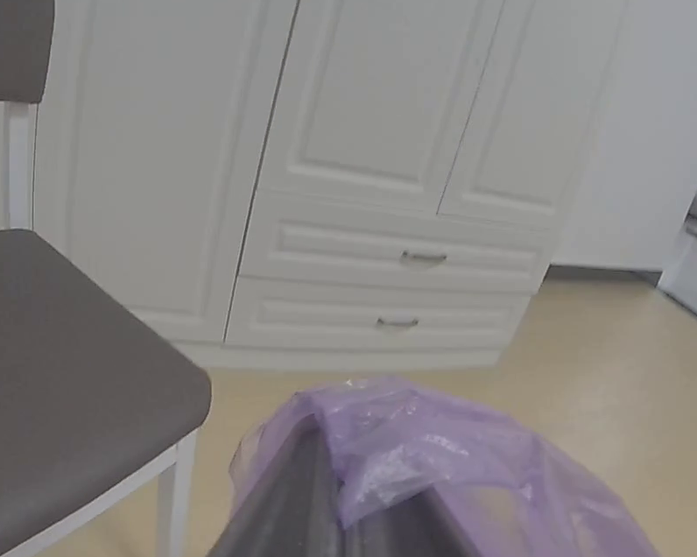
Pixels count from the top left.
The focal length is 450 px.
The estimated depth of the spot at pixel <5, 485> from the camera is 10 inches.
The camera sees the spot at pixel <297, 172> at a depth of 32 inches.
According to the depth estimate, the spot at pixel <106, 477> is 12 inches from the camera.
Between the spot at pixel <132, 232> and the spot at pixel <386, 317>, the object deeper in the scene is the spot at pixel <386, 317>.
